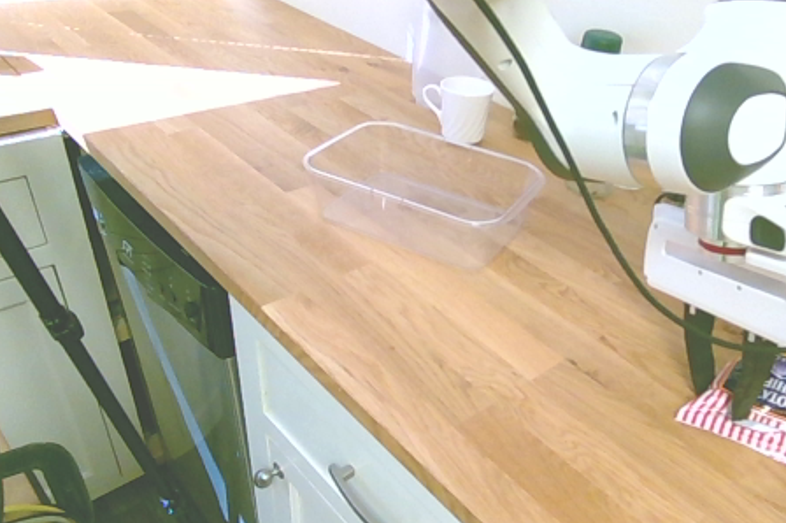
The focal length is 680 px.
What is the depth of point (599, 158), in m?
0.50
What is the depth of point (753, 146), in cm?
45.0
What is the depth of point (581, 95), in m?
0.50
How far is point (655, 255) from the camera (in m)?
0.65
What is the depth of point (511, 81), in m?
0.48
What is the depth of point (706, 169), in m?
0.45
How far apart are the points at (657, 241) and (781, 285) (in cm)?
14.2
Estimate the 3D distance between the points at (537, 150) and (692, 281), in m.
0.19
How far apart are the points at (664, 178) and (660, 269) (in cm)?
19.7
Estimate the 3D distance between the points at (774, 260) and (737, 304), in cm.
6.6
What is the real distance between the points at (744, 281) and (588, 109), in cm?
19.7
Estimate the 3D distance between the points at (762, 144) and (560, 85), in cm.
14.7
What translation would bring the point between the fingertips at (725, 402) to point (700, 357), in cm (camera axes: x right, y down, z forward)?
-2.1, -4.2, 0.7
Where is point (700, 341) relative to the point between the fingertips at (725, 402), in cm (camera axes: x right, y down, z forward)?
-2.3, -5.7, 0.0
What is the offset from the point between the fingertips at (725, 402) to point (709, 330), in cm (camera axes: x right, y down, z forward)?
-1.5, -6.7, 0.0
